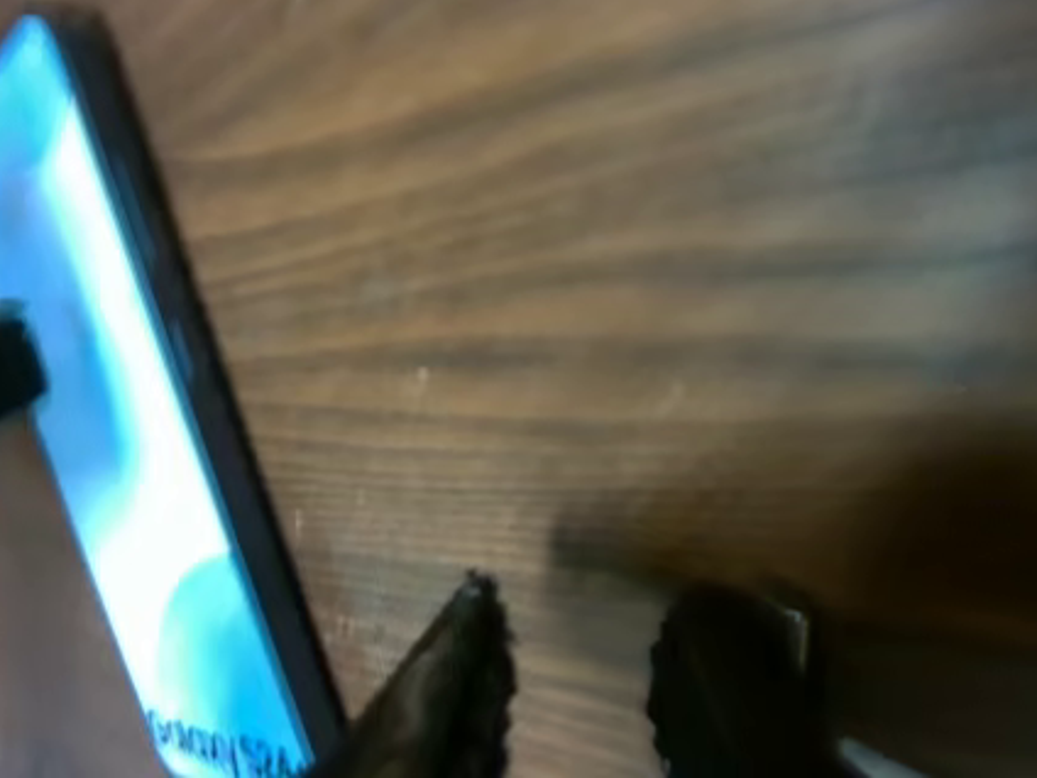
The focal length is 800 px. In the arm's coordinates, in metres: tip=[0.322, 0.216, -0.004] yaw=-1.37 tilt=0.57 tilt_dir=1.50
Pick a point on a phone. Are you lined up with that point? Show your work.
Phone: at (40, 143)
Where the gripper would land: (631, 594)
Gap right in the image ≈ -0.121 m
Gap up in the image ≈ 0.053 m
Image right, in the arm's axes = (cos(yaw), sin(yaw)) = (cos(-1.37), sin(-1.37)) = (0.199, -0.980)
Image up, in the arm's axes = (-sin(yaw), cos(yaw)) = (0.980, 0.199)
Move = gap right × image right + gap up × image up = -0.121 × (0.199, -0.980) + 0.053 × (0.980, 0.199) = (0.028, 0.129) m
Goal = tip + move = (0.322, 0.216) + (0.028, 0.129) = (0.350, 0.345) m
Length of the move = √(0.028² + 0.129²) = 0.132 m
Lined up (within 0.02 m)? 0.132 ≥ 0.02, so no
